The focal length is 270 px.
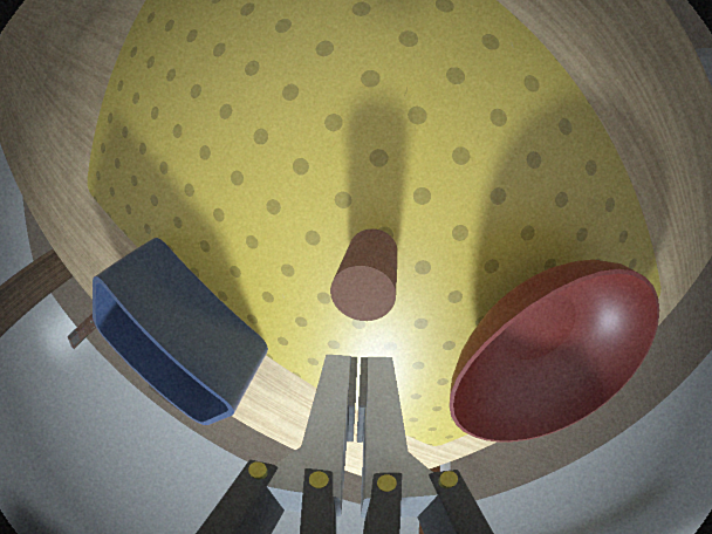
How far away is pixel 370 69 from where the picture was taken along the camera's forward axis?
13.2 cm

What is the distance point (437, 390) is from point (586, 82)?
30.7 cm

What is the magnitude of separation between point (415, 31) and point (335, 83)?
0.062 m

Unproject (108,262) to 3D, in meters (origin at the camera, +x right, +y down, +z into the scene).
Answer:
(-0.342, -0.008, 0.255)

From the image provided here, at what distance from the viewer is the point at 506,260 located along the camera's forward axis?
0.176m

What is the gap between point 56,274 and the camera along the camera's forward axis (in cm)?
113.1

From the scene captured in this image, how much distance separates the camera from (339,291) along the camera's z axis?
0.142 meters

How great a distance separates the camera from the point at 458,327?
0.209 m

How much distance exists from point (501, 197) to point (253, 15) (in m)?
0.216

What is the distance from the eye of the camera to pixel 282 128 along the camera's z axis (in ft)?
0.517

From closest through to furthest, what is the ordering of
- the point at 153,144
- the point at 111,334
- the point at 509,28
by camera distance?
the point at 509,28, the point at 153,144, the point at 111,334

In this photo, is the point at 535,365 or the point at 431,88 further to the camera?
the point at 535,365

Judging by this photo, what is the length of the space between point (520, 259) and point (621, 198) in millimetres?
109

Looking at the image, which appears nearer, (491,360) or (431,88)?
(431,88)

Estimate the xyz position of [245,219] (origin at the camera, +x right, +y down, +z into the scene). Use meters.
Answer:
(-0.086, -0.037, 0.194)

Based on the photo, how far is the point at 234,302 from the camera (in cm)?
23.7

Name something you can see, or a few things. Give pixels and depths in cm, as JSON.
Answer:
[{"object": "bin", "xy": [177, 331], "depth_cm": 18.4}, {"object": "cylinder", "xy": [367, 276], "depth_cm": 13.6}, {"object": "bowl", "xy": [553, 350], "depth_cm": 20.2}]

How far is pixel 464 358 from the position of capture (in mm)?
150
